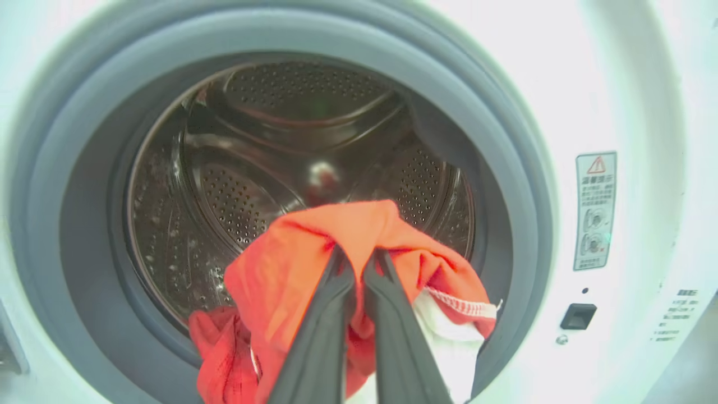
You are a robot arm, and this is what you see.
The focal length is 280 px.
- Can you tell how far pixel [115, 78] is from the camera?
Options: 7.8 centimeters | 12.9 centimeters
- 12.9 centimeters
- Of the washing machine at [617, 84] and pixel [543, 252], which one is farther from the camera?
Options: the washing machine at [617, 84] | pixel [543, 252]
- pixel [543, 252]
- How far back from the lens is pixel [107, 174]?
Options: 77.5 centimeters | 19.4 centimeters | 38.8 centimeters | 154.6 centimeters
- 19.4 centimeters
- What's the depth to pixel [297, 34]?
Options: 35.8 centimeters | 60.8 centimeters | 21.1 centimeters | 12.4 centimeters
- 12.4 centimeters
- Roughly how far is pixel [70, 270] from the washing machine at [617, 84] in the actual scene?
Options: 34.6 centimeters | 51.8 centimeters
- 34.6 centimeters
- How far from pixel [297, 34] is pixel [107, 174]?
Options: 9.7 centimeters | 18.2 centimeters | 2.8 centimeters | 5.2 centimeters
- 18.2 centimeters
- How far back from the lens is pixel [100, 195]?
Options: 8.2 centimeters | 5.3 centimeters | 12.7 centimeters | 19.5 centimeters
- 19.5 centimeters
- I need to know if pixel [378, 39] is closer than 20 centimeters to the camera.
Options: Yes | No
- Yes
